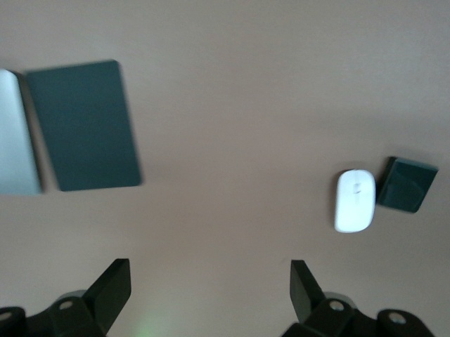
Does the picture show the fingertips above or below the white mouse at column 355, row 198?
below

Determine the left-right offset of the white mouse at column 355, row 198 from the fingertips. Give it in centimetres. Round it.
22 centimetres to the right

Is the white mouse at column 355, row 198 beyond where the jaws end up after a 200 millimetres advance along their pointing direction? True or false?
true

